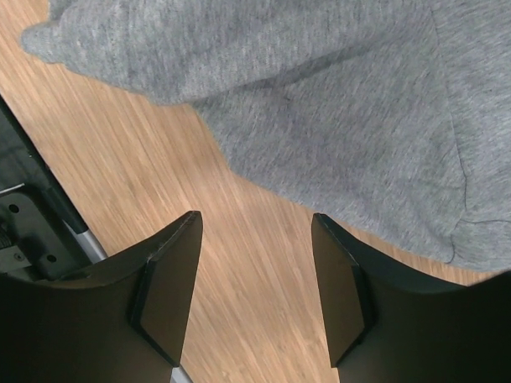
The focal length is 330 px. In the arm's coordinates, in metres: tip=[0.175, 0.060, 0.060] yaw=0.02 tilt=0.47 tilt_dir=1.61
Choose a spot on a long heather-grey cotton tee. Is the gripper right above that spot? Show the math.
Long heather-grey cotton tee: at (368, 99)
Going straight down, the gripper lands at: (256, 183)
Gap right in the picture ≈ 0.059 m
Gap up in the picture ≈ 0.047 m
Picture right, in the arm's axes = (cos(yaw), sin(yaw)) = (cos(0.02), sin(0.02)) = (1.000, 0.020)
Picture up, in the arm's axes = (-sin(yaw), cos(yaw)) = (-0.020, 1.000)
Move = gap right * picture right + gap up * picture up = 0.059 * (1.000, 0.020) + 0.047 * (-0.020, 1.000) = (0.058, 0.048) m
Target = tip + move = (0.175, 0.060) + (0.058, 0.048) = (0.233, 0.108) m
Length of the move = sqrt(0.058^2 + 0.048^2) = 0.075 m
Lined up (within 0.02 m)? 0.075 >= 0.02, so no
